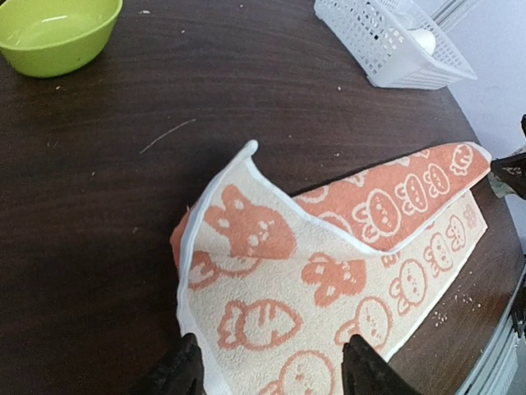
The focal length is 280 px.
Prompt: Am I, at my fingertips, closer than 5 cm to the towel @ <285, 276>? Yes or no?
Response: No

Prompt: Am I, at my fingertips, closer than 85 cm to the basket @ <395, 62>? Yes or no?
Response: Yes

